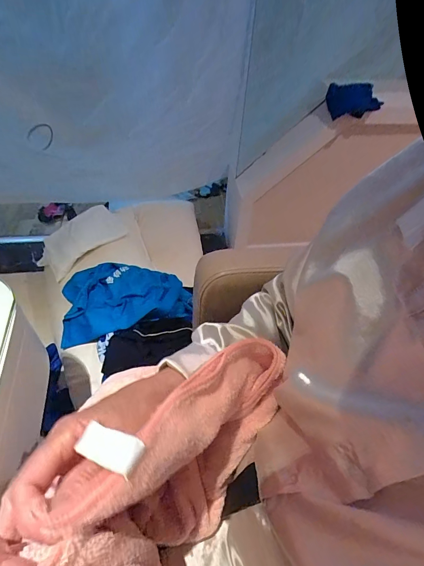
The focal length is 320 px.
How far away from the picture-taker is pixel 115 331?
2.750 feet

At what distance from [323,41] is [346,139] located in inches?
13.58

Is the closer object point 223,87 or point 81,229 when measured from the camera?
point 223,87

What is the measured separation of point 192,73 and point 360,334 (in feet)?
2.865

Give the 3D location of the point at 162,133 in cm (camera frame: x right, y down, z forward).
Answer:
(-16.0, -48.7, 104.7)

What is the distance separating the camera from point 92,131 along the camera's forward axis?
0.907 metres

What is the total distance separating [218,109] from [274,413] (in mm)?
971

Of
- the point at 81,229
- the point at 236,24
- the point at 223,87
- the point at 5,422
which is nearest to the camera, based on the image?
the point at 5,422

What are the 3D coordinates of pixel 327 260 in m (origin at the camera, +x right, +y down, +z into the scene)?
(0.099, -0.020, 0.275)

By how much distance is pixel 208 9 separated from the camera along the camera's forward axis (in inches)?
28.10

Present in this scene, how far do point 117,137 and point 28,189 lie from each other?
15.19 inches

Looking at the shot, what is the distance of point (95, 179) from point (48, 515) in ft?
3.800

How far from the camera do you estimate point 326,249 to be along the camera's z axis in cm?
27.7

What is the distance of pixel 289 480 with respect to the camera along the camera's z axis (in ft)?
0.832

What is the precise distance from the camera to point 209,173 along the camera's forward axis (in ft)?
4.300

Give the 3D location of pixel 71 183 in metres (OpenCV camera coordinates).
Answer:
(-0.505, -0.357, 1.150)

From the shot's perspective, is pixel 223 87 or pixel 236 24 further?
pixel 223 87

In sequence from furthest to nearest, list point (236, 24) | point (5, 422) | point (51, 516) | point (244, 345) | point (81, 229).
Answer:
point (81, 229), point (236, 24), point (5, 422), point (244, 345), point (51, 516)

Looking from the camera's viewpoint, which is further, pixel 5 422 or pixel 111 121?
pixel 111 121

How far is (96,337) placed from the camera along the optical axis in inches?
33.65

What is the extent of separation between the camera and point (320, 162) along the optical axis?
1.035m

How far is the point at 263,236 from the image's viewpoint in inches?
46.40

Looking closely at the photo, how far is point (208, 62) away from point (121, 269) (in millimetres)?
611
